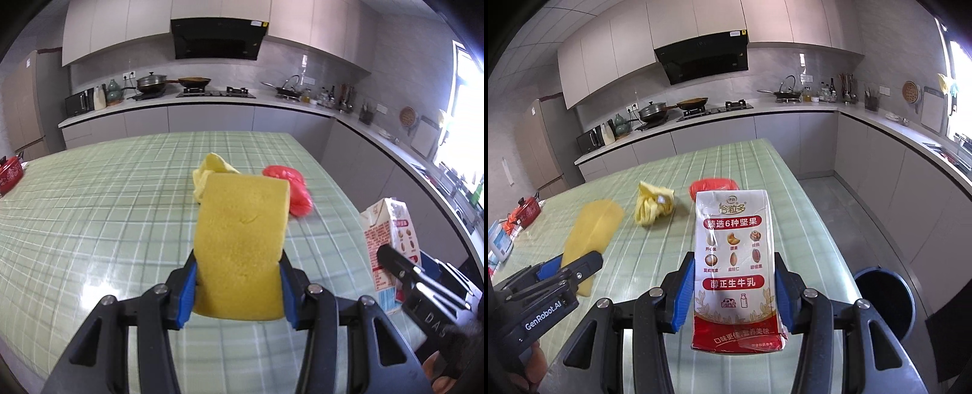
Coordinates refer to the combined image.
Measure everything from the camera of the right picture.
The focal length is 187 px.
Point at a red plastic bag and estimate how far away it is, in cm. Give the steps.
Pixel: (713, 184)
Edges: (688, 192), (734, 180)
Apparent size = √((734 − 688)² + (192 − 180)²) = 48 px
Actual size ≈ 8.3 cm
Depth = focal length × actual size ÷ apparent size = 187 × 8.3 ÷ 48 = 32.3 cm
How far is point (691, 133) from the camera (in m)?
1.551
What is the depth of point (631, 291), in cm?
21.4
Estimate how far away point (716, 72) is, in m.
1.591
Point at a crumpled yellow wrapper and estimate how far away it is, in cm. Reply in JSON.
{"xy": [653, 208], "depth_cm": 30.4}
